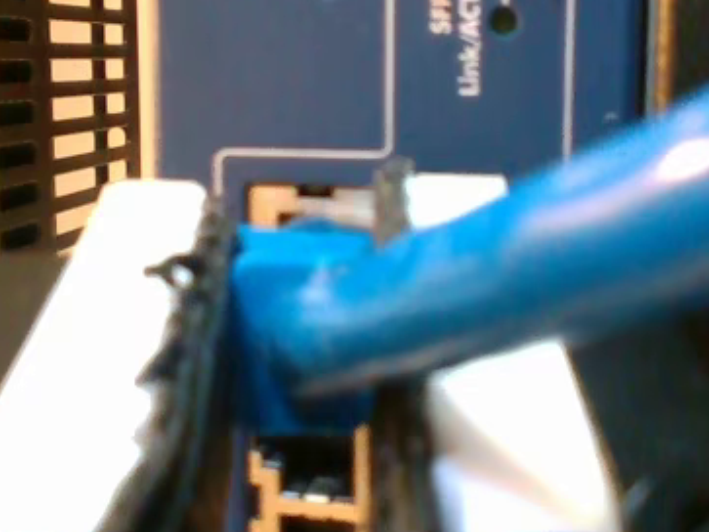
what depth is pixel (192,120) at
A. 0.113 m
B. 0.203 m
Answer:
A
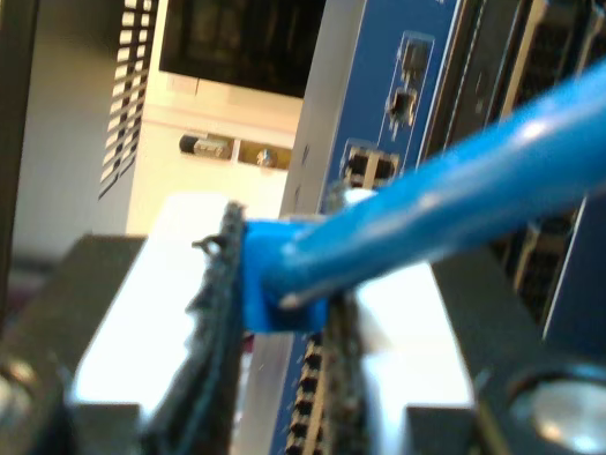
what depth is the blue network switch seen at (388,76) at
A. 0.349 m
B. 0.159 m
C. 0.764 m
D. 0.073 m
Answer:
A
